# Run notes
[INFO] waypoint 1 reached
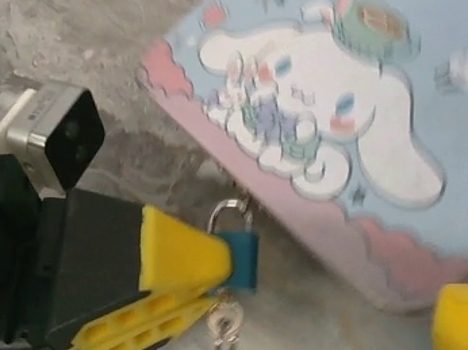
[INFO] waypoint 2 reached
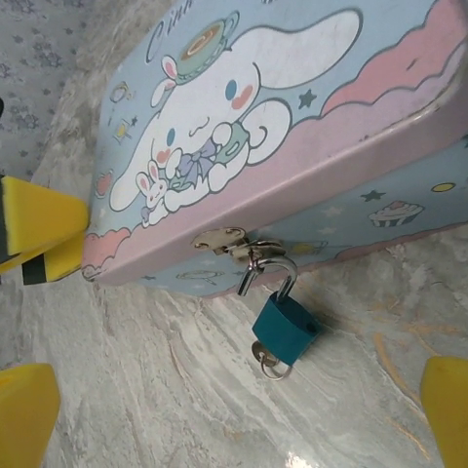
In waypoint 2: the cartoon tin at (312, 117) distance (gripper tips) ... 7 centimetres.
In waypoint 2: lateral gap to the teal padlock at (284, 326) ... Right by 2 centimetres.
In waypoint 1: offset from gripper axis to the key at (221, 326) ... Right by 1 centimetre, down by 9 centimetres.
